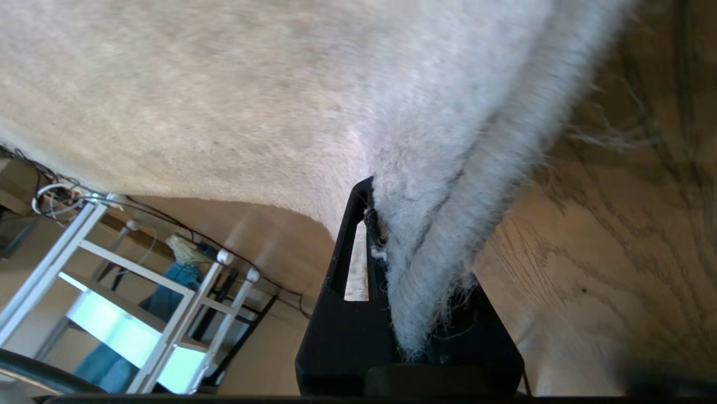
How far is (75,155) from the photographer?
30.12 inches

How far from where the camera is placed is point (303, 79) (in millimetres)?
203

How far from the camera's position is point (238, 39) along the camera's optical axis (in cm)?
20.5

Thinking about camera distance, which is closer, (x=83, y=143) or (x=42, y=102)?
(x=42, y=102)

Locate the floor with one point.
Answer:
[616, 253]

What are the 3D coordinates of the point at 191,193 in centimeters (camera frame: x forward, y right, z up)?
(61.7, -28.5, 2.3)

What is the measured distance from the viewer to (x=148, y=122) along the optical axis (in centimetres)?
38.1

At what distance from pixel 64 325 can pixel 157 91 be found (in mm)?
1688

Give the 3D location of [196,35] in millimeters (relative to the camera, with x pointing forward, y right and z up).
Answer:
(217, -98, 104)

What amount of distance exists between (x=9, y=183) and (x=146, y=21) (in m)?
1.53

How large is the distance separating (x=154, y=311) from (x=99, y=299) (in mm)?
234

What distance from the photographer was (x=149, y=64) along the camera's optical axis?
0.889 feet

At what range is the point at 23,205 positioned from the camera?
141.5 centimetres

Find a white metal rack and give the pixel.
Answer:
[140, 314]

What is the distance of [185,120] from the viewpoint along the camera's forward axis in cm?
33.7

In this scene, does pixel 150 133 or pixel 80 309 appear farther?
pixel 80 309

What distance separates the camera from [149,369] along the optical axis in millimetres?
1011

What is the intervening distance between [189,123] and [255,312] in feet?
6.16

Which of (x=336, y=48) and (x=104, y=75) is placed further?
(x=104, y=75)
